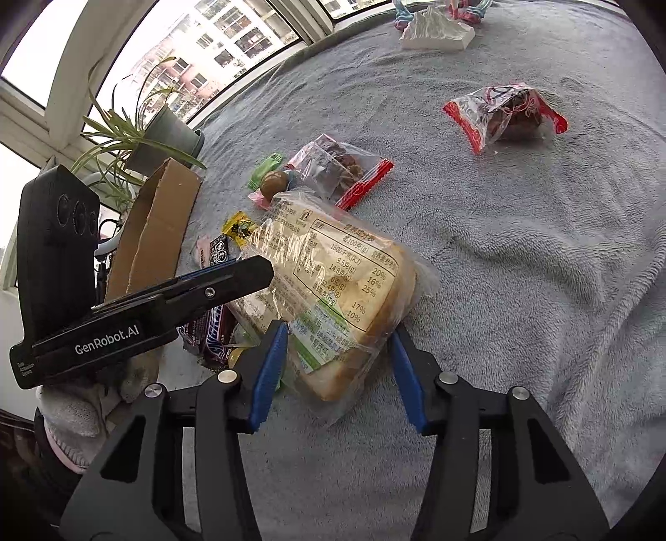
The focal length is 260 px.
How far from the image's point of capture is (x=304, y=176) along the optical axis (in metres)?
0.18

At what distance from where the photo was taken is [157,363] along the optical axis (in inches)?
9.84

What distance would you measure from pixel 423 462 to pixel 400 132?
22.2 cm

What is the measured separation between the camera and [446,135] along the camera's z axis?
0.512ft

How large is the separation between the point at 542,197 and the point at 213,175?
1.220ft

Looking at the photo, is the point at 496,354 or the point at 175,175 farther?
the point at 175,175

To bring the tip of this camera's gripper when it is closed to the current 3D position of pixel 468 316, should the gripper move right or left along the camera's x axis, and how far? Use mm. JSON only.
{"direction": "right", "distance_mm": 67}

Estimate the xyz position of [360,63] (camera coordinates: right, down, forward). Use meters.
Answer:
(0.032, -0.248, 0.248)

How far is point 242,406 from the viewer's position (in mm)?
64

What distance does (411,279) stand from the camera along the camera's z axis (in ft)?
0.34

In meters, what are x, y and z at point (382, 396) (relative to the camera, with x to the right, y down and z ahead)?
(0.026, 0.072, 0.123)

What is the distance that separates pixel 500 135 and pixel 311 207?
0.432 feet

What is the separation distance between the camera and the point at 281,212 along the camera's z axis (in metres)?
0.15

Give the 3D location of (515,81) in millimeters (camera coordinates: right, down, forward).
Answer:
(156, -157, 137)

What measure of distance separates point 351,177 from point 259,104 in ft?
0.96

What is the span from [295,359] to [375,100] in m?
0.23

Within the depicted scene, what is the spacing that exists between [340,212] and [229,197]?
0.19m

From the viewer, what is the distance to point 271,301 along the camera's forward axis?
135 mm

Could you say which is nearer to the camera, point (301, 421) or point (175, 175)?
point (301, 421)

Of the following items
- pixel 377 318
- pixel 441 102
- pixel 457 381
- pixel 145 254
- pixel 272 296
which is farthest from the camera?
pixel 145 254

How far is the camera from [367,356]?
10.1 cm

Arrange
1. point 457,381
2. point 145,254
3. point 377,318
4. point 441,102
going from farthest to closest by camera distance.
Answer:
1. point 145,254
2. point 441,102
3. point 377,318
4. point 457,381

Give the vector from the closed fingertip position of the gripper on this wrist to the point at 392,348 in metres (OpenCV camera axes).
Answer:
(0.022, -0.001, -0.030)

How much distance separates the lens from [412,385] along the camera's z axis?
7.4cm

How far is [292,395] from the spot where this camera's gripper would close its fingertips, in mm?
61

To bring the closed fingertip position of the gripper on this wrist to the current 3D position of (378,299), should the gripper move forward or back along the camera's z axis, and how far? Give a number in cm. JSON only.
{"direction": "back", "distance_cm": 3.0}
